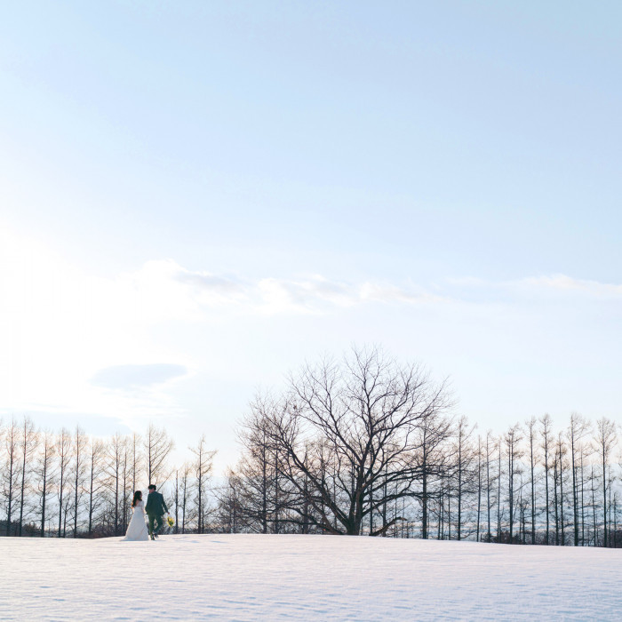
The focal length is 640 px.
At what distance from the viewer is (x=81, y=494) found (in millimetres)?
53312

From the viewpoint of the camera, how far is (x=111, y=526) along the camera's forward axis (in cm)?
5631

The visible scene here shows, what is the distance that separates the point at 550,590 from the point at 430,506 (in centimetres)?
2244

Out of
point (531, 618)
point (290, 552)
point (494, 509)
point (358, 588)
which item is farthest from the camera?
point (494, 509)

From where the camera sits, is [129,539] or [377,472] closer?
[129,539]

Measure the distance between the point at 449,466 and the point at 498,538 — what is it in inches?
906

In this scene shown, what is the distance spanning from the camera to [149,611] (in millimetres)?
6906

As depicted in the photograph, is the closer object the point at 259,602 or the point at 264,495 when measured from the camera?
the point at 259,602

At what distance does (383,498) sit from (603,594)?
22.0m

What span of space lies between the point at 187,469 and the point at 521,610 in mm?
59563

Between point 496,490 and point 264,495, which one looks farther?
point 496,490

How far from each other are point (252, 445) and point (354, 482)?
5.78m

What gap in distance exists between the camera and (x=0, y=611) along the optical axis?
6664mm

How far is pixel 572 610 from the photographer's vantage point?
7703mm

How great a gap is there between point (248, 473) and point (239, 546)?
18.7 m

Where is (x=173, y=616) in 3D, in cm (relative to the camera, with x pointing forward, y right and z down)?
(674, -144, 321)

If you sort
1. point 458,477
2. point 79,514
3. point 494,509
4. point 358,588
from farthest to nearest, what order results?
point 494,509, point 79,514, point 458,477, point 358,588

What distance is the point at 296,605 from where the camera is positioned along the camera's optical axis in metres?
7.44

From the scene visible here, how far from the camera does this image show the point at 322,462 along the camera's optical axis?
106 ft

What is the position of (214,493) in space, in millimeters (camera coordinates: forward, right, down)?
(36531, -5496, 10410)

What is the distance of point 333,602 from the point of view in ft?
25.1

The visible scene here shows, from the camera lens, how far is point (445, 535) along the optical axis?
6281 centimetres

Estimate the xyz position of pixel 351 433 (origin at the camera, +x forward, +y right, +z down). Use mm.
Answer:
(32344, 2041, 6167)
